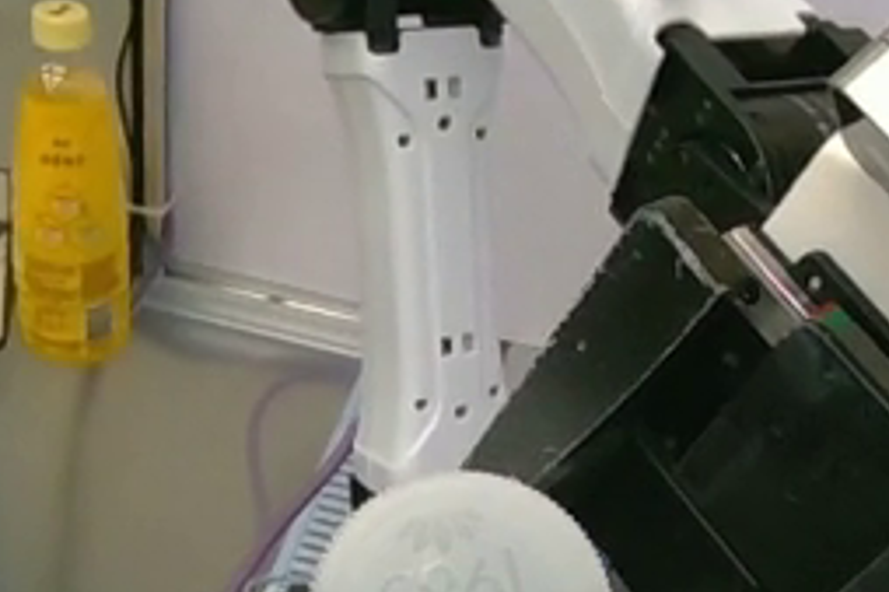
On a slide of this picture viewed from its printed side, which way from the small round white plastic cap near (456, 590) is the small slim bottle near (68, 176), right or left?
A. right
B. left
B

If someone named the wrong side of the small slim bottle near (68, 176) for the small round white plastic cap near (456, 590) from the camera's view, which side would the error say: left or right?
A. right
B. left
B

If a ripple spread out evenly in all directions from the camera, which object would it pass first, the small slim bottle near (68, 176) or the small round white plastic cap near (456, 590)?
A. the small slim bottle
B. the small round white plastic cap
B

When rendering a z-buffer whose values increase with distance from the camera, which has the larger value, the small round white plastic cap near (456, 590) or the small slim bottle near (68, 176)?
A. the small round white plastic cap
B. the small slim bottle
B

